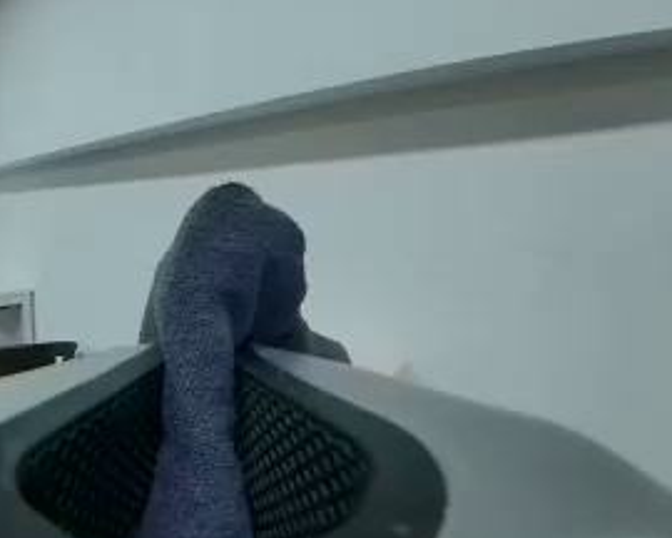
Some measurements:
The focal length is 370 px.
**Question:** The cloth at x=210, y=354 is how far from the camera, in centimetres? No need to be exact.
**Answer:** roughly 10 centimetres

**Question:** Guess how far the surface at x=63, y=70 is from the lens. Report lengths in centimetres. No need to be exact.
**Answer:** roughly 116 centimetres

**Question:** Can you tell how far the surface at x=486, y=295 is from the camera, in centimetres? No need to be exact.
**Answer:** roughly 95 centimetres

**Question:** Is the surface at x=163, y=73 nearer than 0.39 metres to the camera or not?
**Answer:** no

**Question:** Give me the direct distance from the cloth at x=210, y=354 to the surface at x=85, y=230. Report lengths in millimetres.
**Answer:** roughly 1733 millimetres

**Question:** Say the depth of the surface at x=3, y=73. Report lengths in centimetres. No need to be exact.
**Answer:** roughly 138 centimetres

